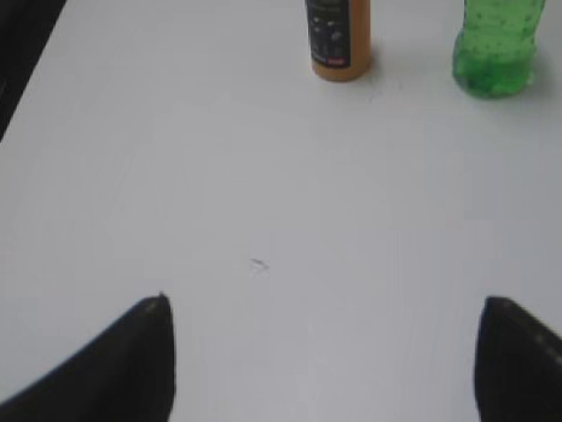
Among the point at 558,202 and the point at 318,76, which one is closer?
the point at 558,202

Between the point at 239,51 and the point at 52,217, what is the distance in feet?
0.739

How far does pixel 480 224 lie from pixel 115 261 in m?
0.257

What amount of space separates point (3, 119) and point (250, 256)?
1.099 ft

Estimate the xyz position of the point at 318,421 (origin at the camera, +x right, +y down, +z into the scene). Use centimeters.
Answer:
(2.2, 11.9, 34.4)

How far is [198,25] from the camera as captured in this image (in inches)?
22.99

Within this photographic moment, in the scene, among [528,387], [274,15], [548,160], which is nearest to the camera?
[528,387]

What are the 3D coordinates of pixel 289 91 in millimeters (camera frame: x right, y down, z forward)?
(7, -105, 515)

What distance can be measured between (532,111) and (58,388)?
46.2 centimetres

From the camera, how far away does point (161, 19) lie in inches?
23.50

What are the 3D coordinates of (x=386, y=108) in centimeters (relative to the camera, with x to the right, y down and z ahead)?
(8.8, -8.6, 49.0)

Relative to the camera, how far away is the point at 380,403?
346mm

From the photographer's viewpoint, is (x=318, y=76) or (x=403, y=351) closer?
(x=403, y=351)

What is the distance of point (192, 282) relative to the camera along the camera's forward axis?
0.409 metres

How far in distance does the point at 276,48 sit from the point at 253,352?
0.981ft

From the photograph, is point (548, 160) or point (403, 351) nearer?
point (403, 351)

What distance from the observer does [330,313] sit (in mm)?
383

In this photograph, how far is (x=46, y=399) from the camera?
0.083 meters

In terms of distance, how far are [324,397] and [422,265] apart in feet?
0.359

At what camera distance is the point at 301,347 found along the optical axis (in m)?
0.372

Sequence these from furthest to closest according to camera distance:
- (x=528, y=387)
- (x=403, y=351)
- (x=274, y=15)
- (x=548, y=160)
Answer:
(x=274, y=15) → (x=548, y=160) → (x=403, y=351) → (x=528, y=387)

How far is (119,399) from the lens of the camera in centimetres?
9.4

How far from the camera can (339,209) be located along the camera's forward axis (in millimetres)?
431
